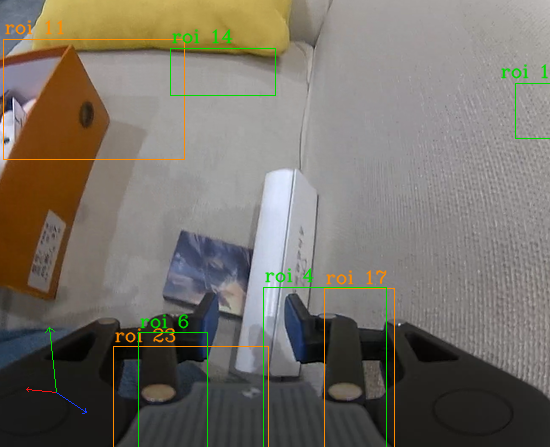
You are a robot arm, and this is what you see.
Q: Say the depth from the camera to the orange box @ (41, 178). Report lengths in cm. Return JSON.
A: {"value_cm": 19.9}
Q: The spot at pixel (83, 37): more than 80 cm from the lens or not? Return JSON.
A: {"value": false}
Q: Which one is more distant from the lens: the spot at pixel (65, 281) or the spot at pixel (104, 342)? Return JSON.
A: {"value": "spot at pixel (65, 281)"}
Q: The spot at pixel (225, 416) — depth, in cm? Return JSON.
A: {"value_cm": 4.9}
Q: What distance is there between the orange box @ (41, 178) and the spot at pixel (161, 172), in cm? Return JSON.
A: {"value_cm": 11.0}
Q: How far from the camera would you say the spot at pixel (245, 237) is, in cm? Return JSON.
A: {"value_cm": 26.7}
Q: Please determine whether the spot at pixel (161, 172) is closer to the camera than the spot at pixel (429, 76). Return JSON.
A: {"value": false}
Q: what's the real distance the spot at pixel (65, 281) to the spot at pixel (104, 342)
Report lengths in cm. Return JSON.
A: {"value_cm": 21.9}
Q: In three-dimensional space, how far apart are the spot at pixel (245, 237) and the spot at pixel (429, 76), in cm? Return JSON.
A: {"value_cm": 18.8}
